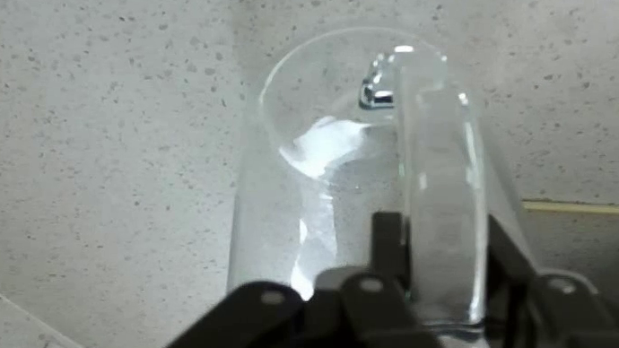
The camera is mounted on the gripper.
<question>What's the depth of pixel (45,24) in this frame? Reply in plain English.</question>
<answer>It's about 32.1 cm away.</answer>
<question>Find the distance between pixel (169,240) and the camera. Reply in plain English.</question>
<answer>Maybe 41.6 cm.</answer>
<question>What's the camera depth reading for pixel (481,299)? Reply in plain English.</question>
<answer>14.6 cm.</answer>
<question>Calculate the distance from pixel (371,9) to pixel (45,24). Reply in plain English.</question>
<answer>About 15.8 cm apart.</answer>
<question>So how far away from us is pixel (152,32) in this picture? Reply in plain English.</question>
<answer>32.2 cm, roughly.</answer>
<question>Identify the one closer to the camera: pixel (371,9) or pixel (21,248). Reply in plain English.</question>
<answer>pixel (371,9)</answer>
